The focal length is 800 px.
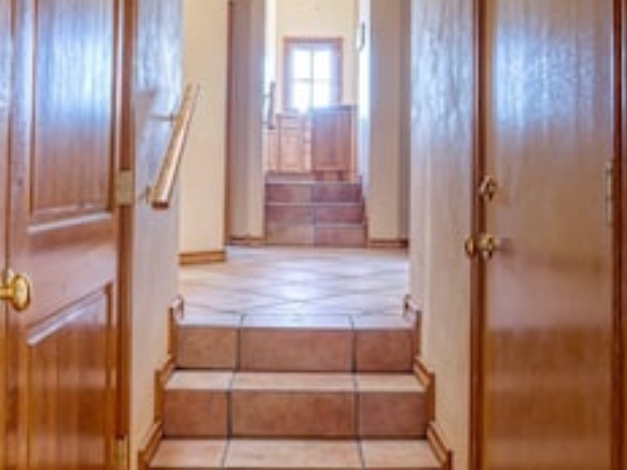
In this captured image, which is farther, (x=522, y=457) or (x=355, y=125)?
(x=355, y=125)

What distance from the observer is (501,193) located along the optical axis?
6.23 feet

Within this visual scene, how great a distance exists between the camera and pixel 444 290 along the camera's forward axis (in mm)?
2555

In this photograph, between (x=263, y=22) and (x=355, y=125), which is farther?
(x=355, y=125)

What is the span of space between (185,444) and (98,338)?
35.0 inches

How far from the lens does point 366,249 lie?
20.3ft

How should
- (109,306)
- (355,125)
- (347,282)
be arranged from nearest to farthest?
(109,306)
(347,282)
(355,125)

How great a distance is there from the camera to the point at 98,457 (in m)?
1.99

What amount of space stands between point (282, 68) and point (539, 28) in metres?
11.0

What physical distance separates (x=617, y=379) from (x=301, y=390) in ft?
5.58

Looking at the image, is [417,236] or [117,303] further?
[417,236]

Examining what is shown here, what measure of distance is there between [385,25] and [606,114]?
472 cm

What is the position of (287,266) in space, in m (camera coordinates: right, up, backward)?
(-0.17, -0.18, -5.05)

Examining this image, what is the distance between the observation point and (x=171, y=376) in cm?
290

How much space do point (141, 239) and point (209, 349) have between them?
0.81 meters

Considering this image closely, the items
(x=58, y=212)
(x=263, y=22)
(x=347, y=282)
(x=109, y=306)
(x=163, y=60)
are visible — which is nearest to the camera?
(x=58, y=212)

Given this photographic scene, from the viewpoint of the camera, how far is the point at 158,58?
2.57 meters

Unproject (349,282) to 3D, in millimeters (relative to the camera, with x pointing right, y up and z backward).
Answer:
(187, -238, -4392)

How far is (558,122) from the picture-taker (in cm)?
150

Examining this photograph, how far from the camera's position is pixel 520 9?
1.73 m

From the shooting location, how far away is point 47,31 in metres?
1.45

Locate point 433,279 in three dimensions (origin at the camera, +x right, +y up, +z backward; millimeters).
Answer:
(396, -138, -2735)

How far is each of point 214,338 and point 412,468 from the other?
890 millimetres
